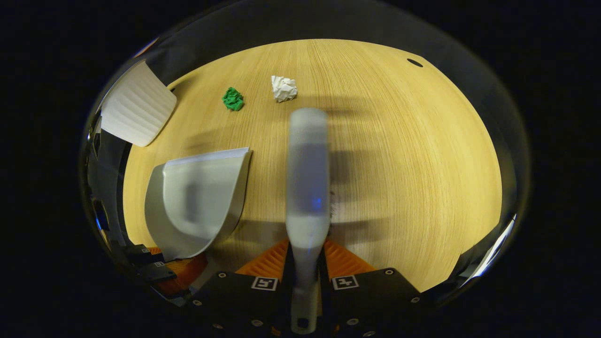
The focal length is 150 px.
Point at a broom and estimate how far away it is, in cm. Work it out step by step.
Pixel: (307, 173)
Opposite edges: (286, 221), (330, 221)
Size in the image = 330 - 286 = 44 px
Physical size ≈ 3.5 cm
Distance = focal length * physical size / size in the image = 150 * 3.5 / 44 = 11.9 cm
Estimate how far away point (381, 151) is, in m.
0.171
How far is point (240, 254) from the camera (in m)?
0.159
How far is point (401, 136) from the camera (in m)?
0.173
